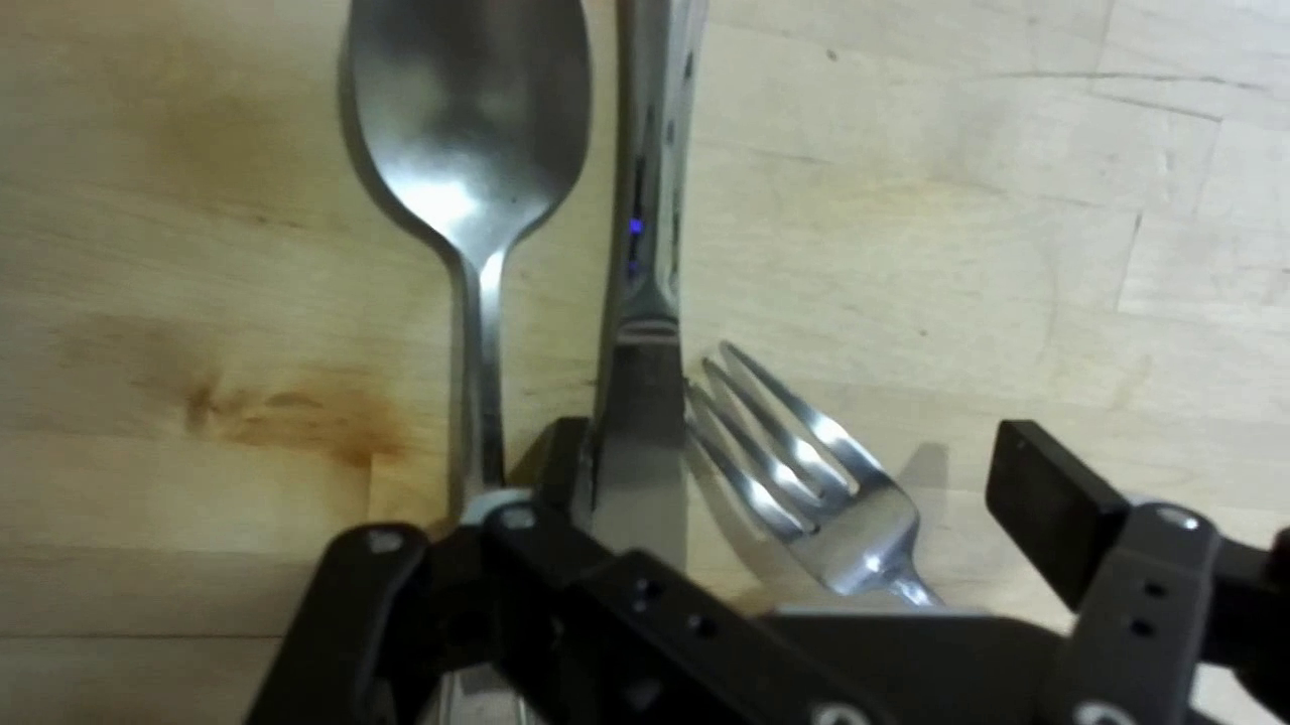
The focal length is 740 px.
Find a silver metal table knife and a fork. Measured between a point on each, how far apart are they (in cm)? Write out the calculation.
Silver metal table knife: pixel (638, 489), depth ≈ 16.0 cm
Fork: pixel (844, 525), depth ≈ 15.9 cm
Offset across the image ≈ 4.5 cm
Depth offset = 16.0 − 15.9 = 0.1 cm
Total distance = √(offset across the image² + depth offset²) = √(4.5² + 0.1²) = 4.5 cm
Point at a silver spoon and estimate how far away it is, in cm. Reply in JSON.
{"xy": [468, 66], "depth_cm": 13.5}
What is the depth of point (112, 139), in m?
0.132
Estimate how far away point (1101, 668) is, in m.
0.075
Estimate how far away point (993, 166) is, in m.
0.163
